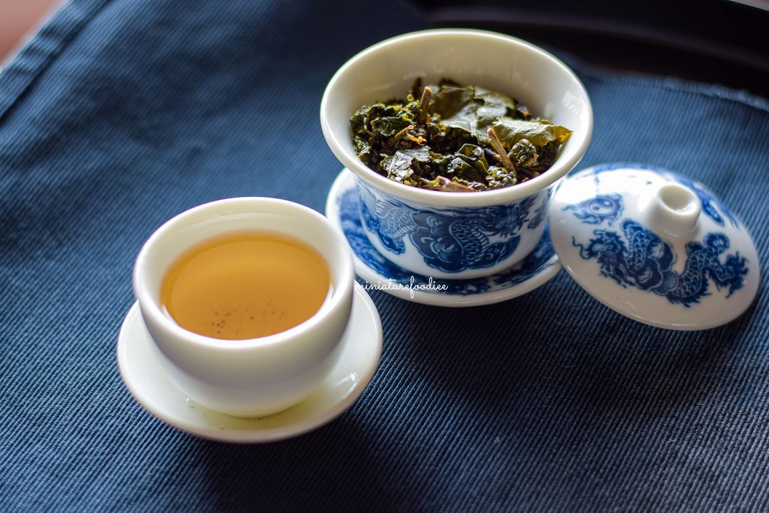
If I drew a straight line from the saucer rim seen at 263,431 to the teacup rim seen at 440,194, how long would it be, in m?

That's roughly 0.097 m.

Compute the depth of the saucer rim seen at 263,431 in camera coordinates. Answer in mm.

337 mm from the camera.

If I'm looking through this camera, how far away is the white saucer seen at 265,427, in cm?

Somewhere near 34.3 cm.

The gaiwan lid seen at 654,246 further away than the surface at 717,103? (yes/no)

no

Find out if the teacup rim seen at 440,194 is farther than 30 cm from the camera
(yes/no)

yes

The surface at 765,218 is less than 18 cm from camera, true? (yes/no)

no

